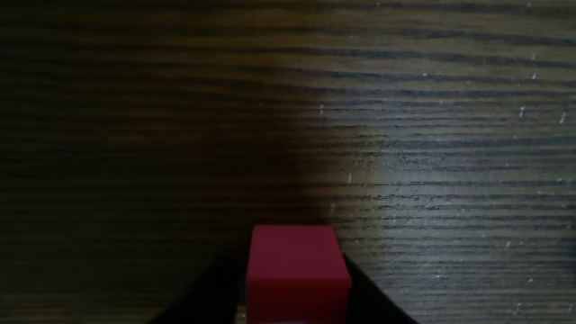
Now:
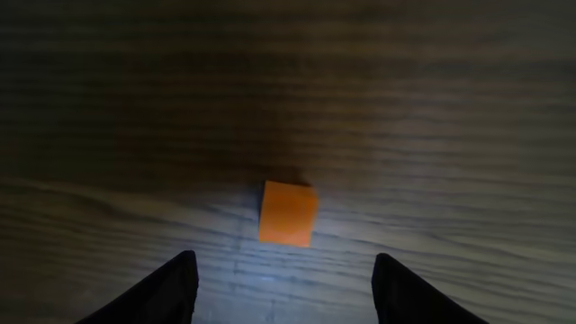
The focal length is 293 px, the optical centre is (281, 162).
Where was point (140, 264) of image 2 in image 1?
[431, 28]
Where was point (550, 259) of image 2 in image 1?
out of view
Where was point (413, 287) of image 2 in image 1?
on the gripper
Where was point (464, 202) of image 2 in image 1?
out of view
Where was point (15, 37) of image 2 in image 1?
out of view
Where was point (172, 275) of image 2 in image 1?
on the gripper
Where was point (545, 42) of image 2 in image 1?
out of view
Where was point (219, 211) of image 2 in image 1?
out of view
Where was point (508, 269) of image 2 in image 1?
out of view
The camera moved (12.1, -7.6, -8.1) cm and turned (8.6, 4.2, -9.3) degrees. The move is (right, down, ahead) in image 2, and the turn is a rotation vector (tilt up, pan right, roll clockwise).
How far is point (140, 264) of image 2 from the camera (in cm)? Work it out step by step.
Match in image 1: (431, 28)
Lens distortion: small
With the camera's turn undone = (431, 28) rotated by (-8.6, -4.2, 9.3) degrees = (413, 103)
Shift in x = 413 − 140 = 273 px
Pixels from centre = 413 − 281 = 132 px
Depth = (focal length × move right − pixels from centre × move ahead) ÷ shift = (293 × 12.1 − 132 × (-8.1)) ÷ 273 = (3545.3 − (-1069.2)) ÷ 273 = 4614.5 ÷ 273 = 16.9 cm
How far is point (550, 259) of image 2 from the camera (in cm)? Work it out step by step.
Match in image 1: out of view, so can't triangulate
Estimated depth ≈ 18.3 cm
